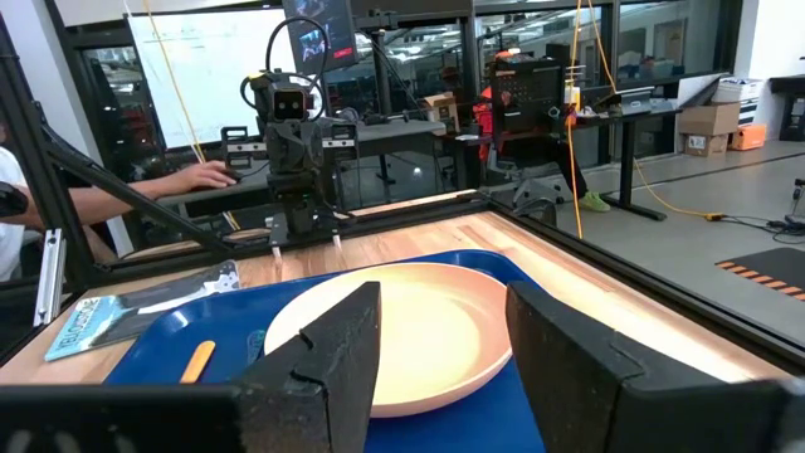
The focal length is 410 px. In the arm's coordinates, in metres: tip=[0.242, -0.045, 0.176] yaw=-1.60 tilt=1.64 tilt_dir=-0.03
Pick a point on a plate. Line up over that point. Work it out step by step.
Plate: pixel (415, 313)
Where the gripper would land: below the image
Error right in the image ≈ -0.024 m
Error up in the image ≈ 0.316 m
Image right, in the arm's axes = (cos(yaw), sin(yaw)) = (cos(-1.60), sin(-1.60)) = (-0.029, -1.000)
Image up, in the arm's axes = (-sin(yaw), cos(yaw)) = (1.000, -0.029)
Move = error right · image right + error up · image up = -0.024 · (-0.029, -1.000) + 0.316 · (1.000, -0.029) = (0.317, 0.015) m
New position = tip + move = (0.242, -0.045) + (0.317, 0.015) = (0.559, -0.030) m
Distance to move = √(0.317² + 0.015²) = 0.317 m
Lined up before the move (within 0.02 m)? 0.317 ≥ 0.02, so no
